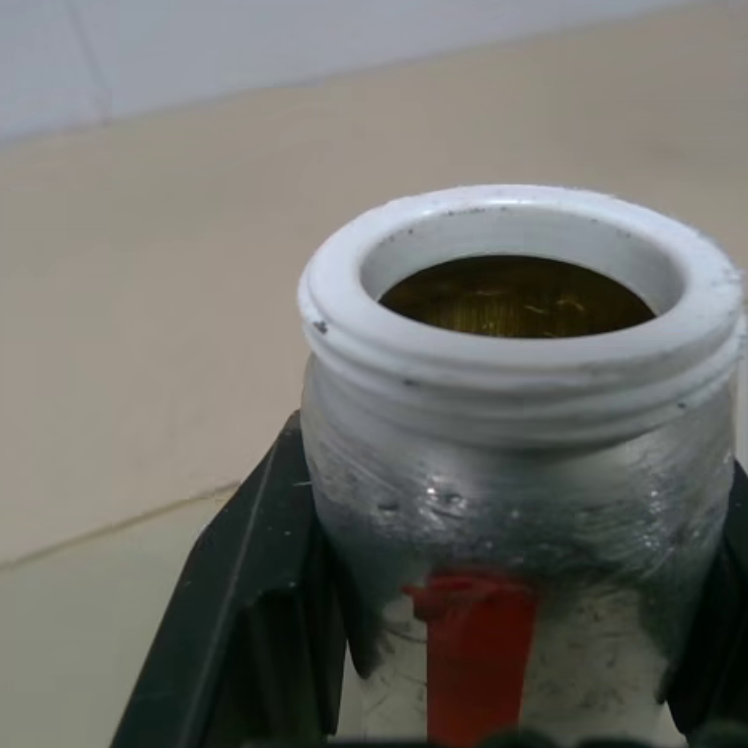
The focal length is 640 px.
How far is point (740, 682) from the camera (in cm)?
6.4
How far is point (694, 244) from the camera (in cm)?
6.2
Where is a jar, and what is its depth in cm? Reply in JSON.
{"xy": [519, 439], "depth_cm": 5.2}
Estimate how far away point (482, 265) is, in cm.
7.2
